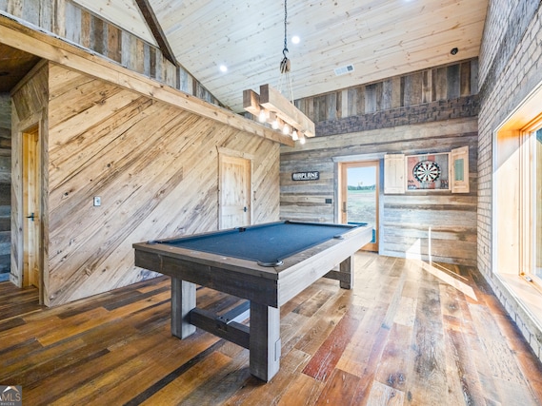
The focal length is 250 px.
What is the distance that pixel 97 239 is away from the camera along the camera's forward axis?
302 cm

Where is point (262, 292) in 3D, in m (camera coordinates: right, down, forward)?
(-0.05, 0.49, 1.38)

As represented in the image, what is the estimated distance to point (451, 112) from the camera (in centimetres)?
439

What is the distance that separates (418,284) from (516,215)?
4.43ft

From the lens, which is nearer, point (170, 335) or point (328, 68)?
point (170, 335)

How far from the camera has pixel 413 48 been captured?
4098 millimetres

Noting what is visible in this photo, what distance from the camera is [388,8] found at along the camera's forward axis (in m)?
3.49

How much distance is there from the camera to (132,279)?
339 cm

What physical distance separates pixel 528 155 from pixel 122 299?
4818mm

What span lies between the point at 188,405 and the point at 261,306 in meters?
0.66

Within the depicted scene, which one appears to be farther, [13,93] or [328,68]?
[328,68]

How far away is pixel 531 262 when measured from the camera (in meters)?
2.78

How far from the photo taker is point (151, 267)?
75.9 inches

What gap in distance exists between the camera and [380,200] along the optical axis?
5.06m

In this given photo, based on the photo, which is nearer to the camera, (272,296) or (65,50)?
(272,296)

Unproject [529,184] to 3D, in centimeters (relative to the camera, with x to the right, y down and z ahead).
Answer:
(281, -20, 284)

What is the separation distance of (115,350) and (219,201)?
9.82 feet

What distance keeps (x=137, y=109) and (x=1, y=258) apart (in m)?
2.74

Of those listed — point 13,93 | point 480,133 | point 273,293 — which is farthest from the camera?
point 480,133

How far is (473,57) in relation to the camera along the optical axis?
4163 millimetres

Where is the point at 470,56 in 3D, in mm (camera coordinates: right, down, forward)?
(3167, -2336, 4130)

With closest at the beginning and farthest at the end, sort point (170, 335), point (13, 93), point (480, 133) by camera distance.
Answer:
1. point (170, 335)
2. point (13, 93)
3. point (480, 133)

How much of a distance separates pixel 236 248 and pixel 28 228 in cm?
311
